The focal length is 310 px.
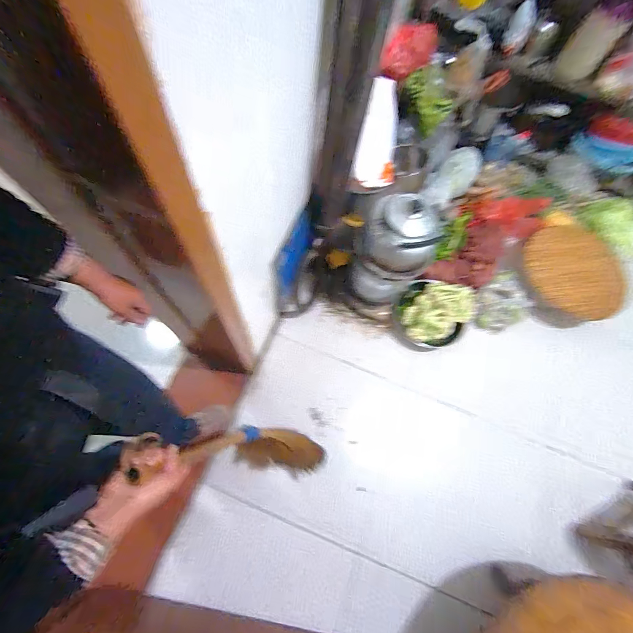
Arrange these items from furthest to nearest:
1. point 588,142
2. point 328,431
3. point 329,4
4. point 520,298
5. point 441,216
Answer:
point 588,142, point 520,298, point 328,431, point 441,216, point 329,4

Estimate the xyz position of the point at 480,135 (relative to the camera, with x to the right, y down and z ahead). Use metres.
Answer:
(0.942, -1.036, 1.805)

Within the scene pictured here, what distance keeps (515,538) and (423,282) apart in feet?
3.423

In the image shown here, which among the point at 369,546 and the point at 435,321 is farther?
the point at 435,321

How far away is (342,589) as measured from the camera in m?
1.052

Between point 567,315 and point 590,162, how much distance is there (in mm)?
996

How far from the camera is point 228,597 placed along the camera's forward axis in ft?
3.308

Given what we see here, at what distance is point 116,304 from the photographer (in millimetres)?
553

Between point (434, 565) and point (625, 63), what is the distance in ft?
7.313

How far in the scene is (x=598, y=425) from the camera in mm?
1356

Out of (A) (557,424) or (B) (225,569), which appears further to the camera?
(A) (557,424)

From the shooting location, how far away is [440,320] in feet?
4.320

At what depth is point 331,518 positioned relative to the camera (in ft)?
3.698

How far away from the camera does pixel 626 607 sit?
2.818 feet

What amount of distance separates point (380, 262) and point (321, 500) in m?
0.874

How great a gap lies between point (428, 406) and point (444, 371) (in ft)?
0.580

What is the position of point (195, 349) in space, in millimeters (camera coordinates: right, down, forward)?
(-510, 139, 1323)

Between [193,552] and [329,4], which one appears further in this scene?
[193,552]

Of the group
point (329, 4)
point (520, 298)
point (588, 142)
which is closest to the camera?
point (329, 4)

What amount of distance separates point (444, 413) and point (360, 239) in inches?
32.04

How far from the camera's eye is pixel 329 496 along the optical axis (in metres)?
1.151

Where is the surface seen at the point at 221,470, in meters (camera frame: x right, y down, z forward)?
(-0.357, 0.578, 1.181)

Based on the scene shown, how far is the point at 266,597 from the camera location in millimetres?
1028
